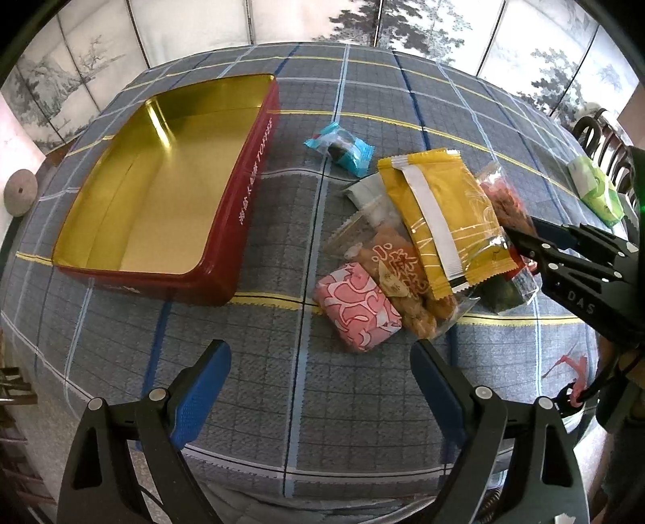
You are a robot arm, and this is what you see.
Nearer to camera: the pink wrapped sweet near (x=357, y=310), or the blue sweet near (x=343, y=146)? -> pink wrapped sweet
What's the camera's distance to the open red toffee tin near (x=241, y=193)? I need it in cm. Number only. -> 15.3
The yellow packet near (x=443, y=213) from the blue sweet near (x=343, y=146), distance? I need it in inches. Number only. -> 4.1
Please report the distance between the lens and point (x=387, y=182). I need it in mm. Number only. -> 157
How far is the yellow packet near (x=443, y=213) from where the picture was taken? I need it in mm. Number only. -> 134
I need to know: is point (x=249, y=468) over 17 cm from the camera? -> no
